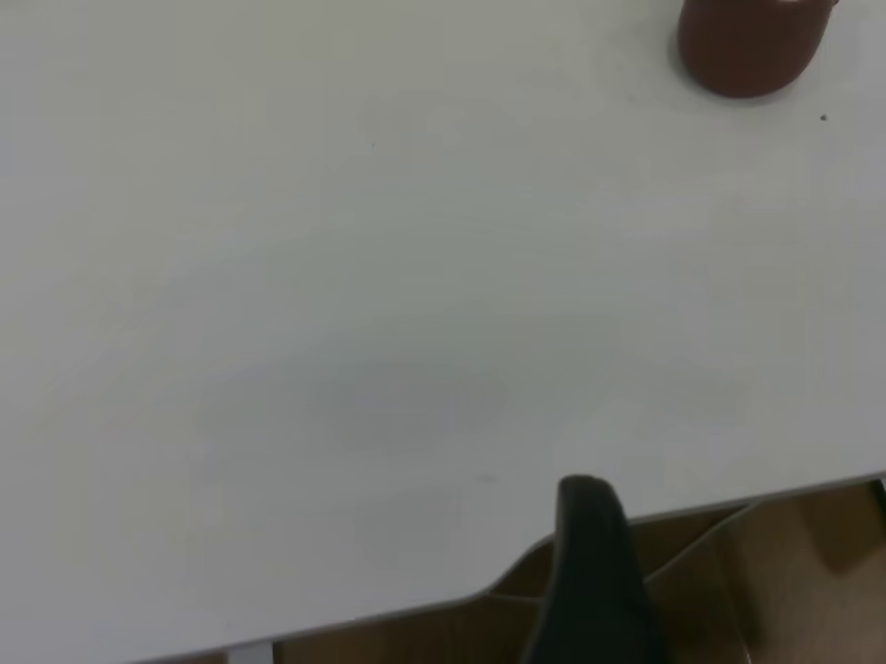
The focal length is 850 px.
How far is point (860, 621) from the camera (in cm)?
131.2
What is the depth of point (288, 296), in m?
0.52
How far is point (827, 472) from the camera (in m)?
0.47
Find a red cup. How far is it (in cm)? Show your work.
Pixel: (748, 49)
Opposite edges: (679, 49), (817, 49)
Size in the image = 817 - 679 = 138 px
Actual size ≈ 8.7 cm
Distance from the camera = focal length · actual size / size in the image = 850 · 8.7 / 138 = 53.6 cm
